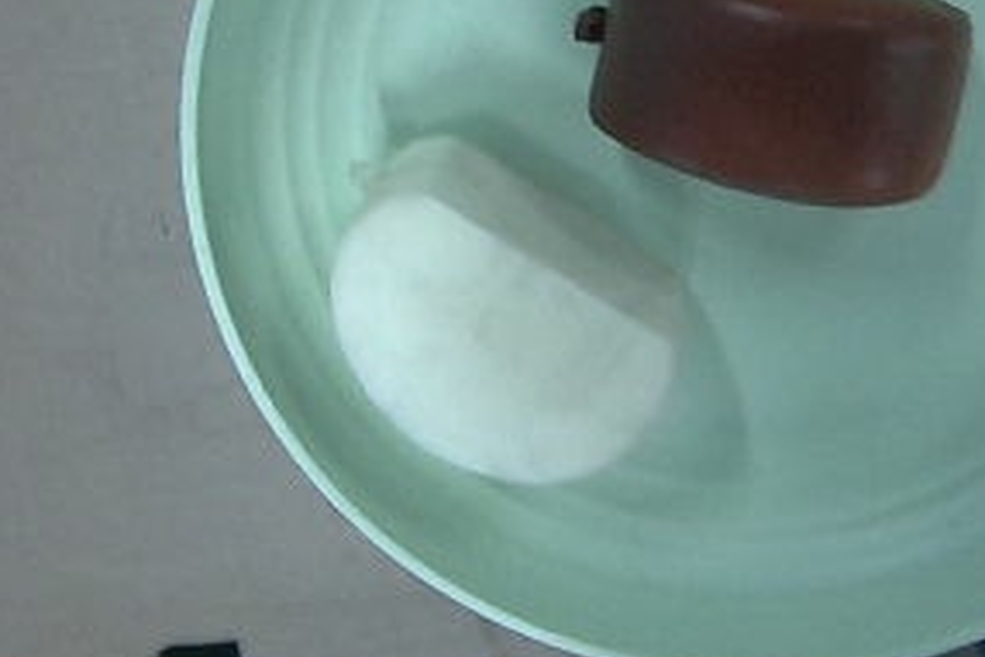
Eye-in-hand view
What does the small white rounded bun measure across?
(A) 0.062 metres
(B) 0.094 metres
(C) 0.027 metres
(D) 0.041 metres
(A) 0.062 metres
the depth at the small white rounded bun?
(A) 0.268 metres
(B) 0.143 metres
(A) 0.268 metres
